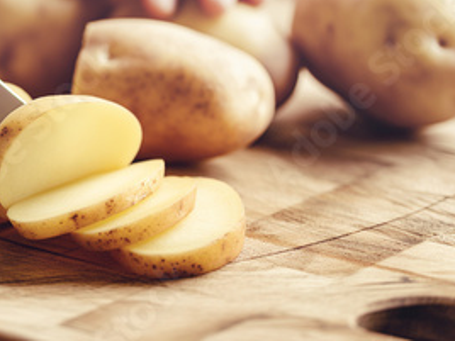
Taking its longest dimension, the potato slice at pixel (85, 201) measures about 0.06m.
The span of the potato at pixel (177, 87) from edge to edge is 0.06m.
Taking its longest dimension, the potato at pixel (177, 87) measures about 0.09m.
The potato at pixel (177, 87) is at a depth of 0.60m.
